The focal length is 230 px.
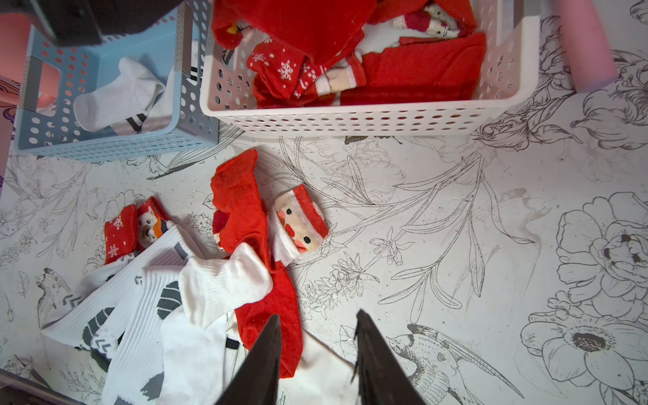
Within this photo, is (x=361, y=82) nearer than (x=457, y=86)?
No

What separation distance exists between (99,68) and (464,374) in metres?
0.702

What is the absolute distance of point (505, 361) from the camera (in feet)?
0.717

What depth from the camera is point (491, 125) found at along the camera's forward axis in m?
0.243

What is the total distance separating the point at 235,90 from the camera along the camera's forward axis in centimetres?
28.1

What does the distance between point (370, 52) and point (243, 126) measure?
175 millimetres

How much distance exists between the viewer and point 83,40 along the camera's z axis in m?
0.078

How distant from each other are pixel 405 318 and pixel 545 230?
15.9cm

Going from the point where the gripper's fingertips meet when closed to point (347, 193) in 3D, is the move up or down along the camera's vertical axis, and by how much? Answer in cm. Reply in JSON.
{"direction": "up", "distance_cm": 5.6}

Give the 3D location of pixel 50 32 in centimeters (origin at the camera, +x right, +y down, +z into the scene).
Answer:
(-8.4, -4.9, 7.2)

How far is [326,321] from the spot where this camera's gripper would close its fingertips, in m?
0.191

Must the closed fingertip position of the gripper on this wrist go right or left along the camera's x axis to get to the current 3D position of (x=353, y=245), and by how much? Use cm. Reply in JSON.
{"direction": "right", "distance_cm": 4.2}

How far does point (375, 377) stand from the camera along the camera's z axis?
6.7 cm

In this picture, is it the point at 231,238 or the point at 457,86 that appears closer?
the point at 457,86

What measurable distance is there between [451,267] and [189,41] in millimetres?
379

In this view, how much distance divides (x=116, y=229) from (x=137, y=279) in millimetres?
93

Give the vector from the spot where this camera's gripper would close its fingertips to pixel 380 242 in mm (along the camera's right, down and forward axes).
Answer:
(71, -3, 165)

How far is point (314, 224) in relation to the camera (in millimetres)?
264

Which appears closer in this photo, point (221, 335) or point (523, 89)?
point (523, 89)

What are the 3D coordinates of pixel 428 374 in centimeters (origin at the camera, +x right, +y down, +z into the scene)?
(11.4, 16.9, 23.4)

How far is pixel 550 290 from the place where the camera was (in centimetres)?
21.5

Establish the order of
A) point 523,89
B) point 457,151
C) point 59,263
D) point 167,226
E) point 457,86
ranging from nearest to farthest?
point 523,89 < point 457,86 < point 457,151 < point 167,226 < point 59,263

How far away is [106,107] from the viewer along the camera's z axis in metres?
0.386

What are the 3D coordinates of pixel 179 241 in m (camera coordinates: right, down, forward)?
(-0.186, 0.053, 0.305)

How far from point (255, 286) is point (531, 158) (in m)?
0.316

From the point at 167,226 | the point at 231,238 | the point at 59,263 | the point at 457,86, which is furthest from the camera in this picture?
the point at 59,263

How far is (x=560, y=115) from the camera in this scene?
22.7cm
